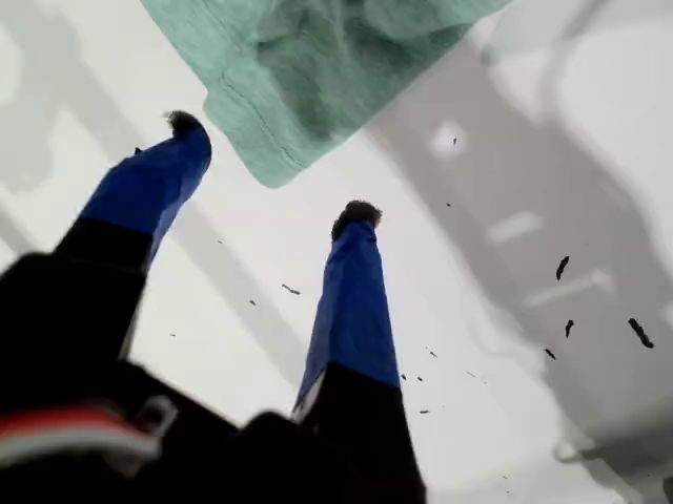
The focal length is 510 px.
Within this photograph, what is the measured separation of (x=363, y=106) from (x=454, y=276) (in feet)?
0.27

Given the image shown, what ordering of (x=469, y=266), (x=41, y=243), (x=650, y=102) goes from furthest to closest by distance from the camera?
1. (x=41, y=243)
2. (x=469, y=266)
3. (x=650, y=102)

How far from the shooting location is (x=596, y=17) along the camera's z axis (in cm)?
15.0

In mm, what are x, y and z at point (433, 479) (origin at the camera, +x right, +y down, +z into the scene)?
(61, 137, 314)

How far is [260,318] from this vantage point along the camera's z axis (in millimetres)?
290

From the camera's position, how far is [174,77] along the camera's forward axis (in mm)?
219

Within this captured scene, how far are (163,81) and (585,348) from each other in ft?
0.69

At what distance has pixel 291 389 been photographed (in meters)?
0.32

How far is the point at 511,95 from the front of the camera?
171 millimetres

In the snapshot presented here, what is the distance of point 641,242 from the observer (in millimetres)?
182

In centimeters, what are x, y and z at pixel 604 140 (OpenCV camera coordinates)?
(8.8, -3.6, 16.8)

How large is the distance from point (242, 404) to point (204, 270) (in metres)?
0.11

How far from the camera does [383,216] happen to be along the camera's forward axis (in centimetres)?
21.8

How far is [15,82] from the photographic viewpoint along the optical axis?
259 mm

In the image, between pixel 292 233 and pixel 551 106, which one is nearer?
pixel 551 106

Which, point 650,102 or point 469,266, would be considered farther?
point 469,266

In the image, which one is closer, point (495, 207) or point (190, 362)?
point (495, 207)

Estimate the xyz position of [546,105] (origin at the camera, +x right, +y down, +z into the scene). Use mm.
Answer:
(69, -48, 169)

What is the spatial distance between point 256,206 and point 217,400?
0.578 ft

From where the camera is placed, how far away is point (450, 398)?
26.7 cm

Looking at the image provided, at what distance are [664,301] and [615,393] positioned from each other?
54 mm

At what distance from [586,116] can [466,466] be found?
209 millimetres

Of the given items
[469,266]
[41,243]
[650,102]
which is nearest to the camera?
[650,102]
